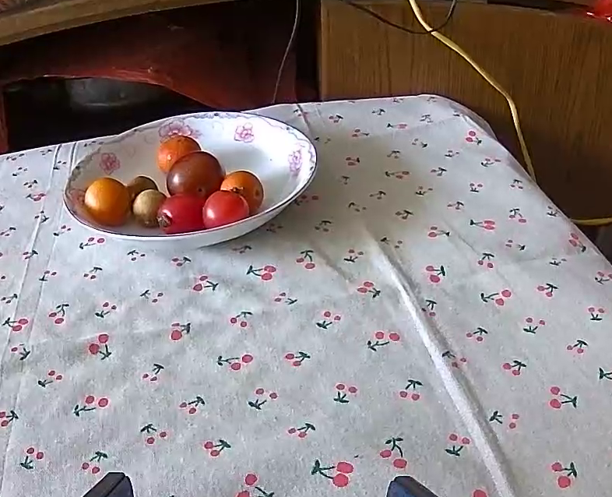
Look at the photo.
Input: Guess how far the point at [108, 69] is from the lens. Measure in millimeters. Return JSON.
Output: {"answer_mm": 556}
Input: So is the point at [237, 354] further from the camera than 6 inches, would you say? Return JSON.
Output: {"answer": true}
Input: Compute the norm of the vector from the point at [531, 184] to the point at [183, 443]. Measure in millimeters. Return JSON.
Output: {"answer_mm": 322}
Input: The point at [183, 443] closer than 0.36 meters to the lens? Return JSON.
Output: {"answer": true}
